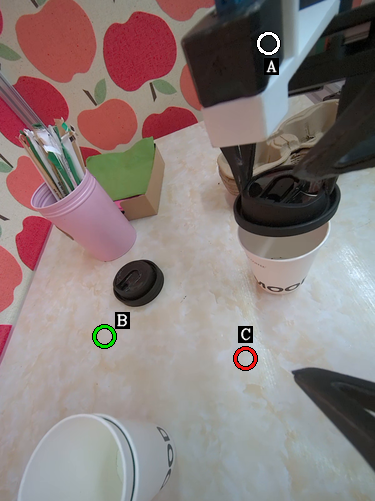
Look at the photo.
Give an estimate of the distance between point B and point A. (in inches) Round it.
15 inches
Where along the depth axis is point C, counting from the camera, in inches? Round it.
10 inches
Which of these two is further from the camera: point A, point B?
Point B
